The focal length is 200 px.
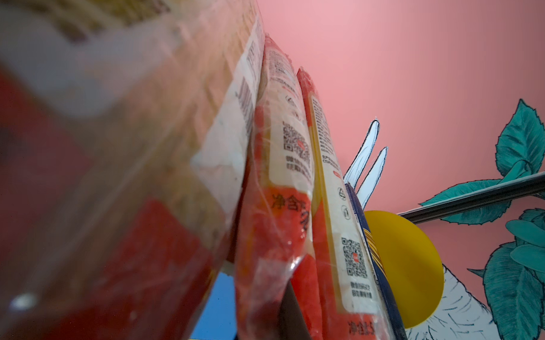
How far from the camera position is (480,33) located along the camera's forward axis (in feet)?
1.047

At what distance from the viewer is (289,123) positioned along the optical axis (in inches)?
4.03

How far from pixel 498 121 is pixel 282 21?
52.3cm

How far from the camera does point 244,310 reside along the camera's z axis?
0.064m

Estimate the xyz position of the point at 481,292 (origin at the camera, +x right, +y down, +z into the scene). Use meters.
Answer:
(0.539, 0.296, 0.528)

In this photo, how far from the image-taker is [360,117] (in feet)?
1.384

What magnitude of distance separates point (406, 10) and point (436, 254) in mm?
367

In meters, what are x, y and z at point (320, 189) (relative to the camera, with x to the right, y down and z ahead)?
(0.036, 0.014, 0.155)

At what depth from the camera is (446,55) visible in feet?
1.120

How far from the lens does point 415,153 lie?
507 mm

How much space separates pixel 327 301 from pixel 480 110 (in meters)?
0.548

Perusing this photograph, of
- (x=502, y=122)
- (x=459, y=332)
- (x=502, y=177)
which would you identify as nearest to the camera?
(x=502, y=122)

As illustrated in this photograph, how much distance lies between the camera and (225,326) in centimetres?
39.9

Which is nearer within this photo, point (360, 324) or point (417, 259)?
point (360, 324)

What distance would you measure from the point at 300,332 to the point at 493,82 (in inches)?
22.00

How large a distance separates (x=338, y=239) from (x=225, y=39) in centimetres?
12.6

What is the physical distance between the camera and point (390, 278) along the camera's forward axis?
0.365 m

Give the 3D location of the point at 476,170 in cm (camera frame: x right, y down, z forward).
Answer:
(55.8, 0.1, 55.6)

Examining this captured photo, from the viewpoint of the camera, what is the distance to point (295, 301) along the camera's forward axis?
7.3cm

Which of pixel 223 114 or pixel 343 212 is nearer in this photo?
pixel 223 114

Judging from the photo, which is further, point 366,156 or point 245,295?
point 366,156

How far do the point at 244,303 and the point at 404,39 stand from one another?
0.408 meters

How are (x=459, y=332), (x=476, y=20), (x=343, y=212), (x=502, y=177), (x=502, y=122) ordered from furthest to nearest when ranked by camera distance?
1. (x=502, y=177)
2. (x=459, y=332)
3. (x=502, y=122)
4. (x=476, y=20)
5. (x=343, y=212)
